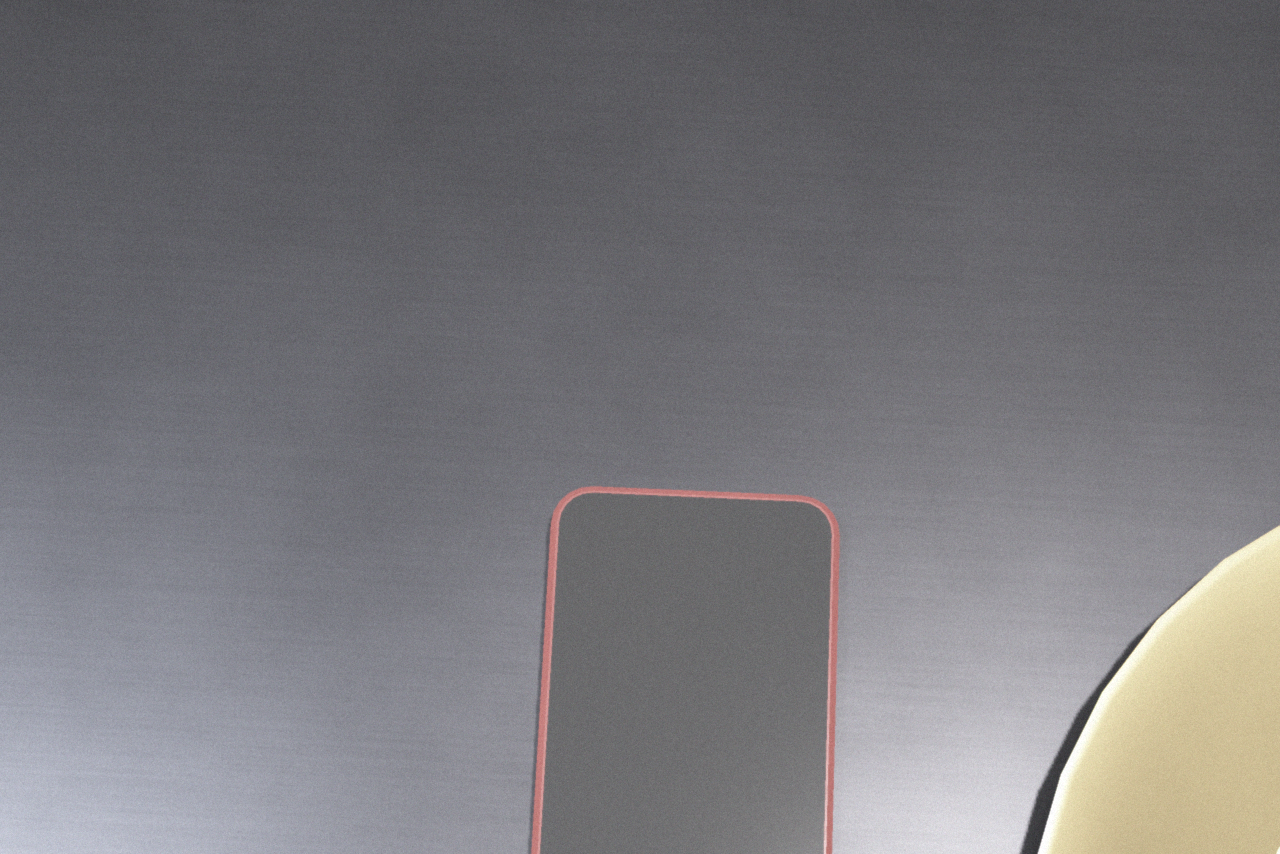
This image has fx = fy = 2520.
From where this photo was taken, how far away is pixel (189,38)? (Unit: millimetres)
approx. 648mm

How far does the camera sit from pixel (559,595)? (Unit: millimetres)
approx. 595mm

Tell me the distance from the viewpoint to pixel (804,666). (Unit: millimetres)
approx. 589mm

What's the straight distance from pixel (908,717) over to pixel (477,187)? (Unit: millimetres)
approx. 171mm

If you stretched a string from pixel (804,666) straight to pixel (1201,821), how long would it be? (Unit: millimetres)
approx. 97mm

